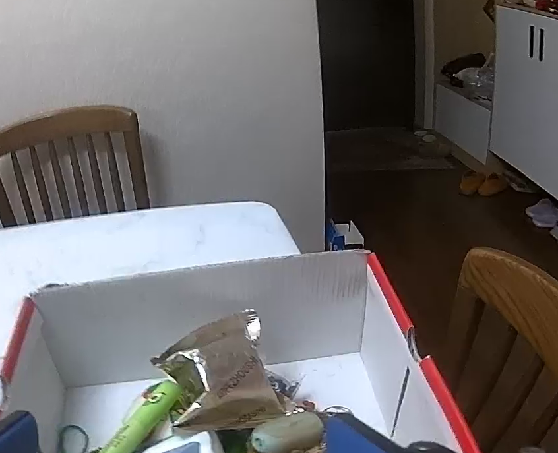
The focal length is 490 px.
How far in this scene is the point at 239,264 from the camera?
14.82 inches

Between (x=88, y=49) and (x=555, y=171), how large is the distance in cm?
194.4

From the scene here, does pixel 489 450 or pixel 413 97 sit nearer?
pixel 489 450

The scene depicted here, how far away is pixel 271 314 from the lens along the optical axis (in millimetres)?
403

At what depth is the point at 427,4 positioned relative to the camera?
106.98 inches

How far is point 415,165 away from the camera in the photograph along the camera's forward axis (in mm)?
2742

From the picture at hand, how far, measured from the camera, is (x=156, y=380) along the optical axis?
1.348 ft

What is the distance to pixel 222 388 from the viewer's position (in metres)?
0.312

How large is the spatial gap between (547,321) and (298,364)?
28.2cm

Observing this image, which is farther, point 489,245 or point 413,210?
point 413,210

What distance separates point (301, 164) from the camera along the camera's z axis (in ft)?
4.891

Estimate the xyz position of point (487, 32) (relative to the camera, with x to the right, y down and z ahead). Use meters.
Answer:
(1.309, -1.211, 2.671)

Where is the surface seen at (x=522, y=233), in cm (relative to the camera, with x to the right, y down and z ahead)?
(116.3, -1.0, 213.5)

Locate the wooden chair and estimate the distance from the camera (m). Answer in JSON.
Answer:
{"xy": [551, 355], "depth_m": 0.458}

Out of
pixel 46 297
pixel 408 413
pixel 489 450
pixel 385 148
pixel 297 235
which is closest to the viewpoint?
pixel 408 413

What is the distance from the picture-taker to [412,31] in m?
2.924

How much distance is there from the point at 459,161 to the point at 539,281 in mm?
2528

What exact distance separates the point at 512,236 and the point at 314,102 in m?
1.259
